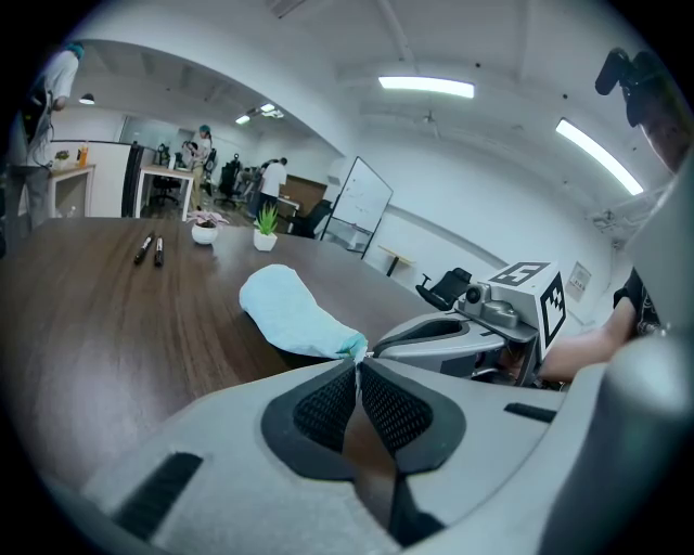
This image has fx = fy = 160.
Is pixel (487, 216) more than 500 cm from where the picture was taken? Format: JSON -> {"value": false}
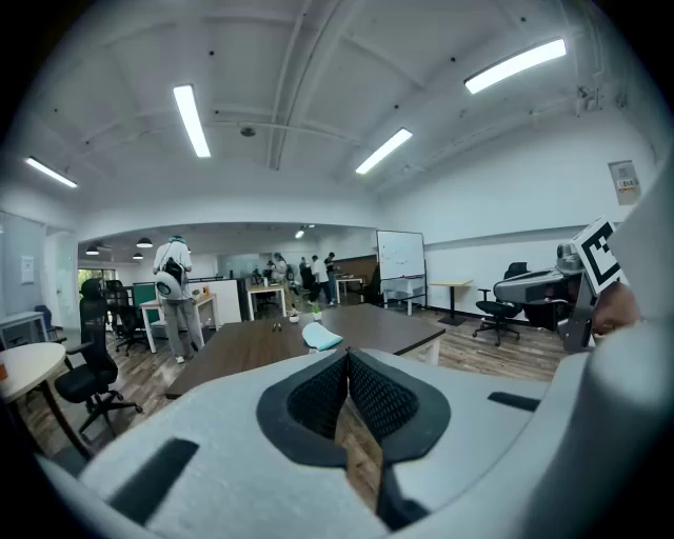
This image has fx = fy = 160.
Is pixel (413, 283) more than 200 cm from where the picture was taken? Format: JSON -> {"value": true}
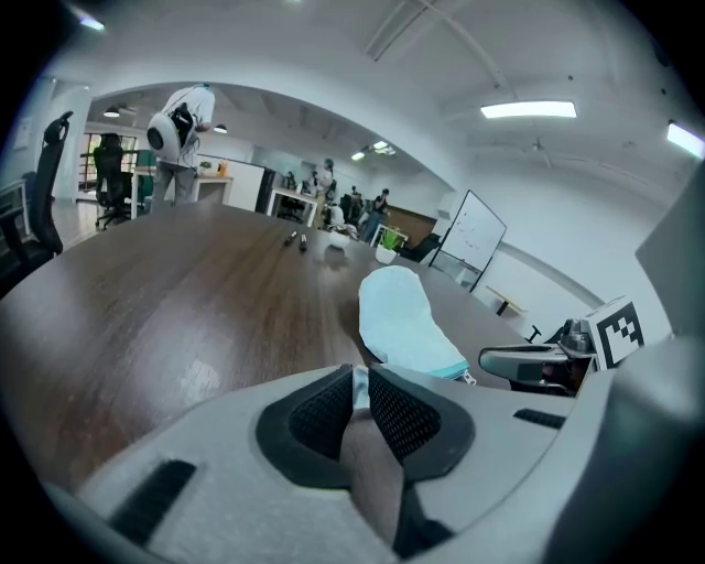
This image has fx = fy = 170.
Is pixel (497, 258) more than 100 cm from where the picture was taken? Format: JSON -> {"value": true}
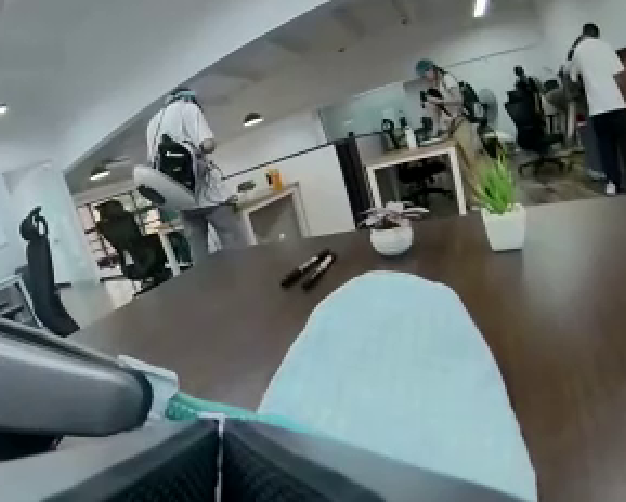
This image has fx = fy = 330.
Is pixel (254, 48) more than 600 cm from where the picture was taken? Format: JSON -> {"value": false}
